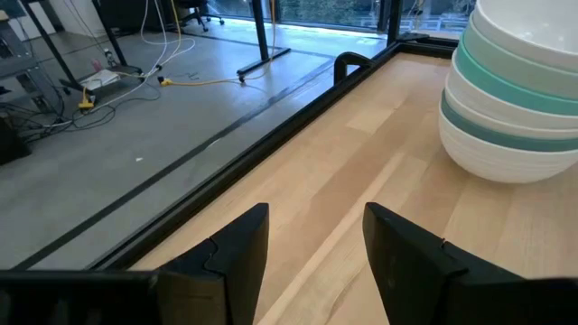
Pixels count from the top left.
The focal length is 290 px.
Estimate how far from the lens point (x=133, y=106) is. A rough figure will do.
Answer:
270 cm
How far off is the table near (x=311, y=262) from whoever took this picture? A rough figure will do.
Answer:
28 cm
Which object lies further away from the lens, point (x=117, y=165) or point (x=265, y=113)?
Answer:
point (x=265, y=113)
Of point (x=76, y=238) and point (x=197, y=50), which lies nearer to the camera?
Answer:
point (x=76, y=238)
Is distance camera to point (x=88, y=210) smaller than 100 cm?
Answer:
no
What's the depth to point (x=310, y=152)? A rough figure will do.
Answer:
42 cm
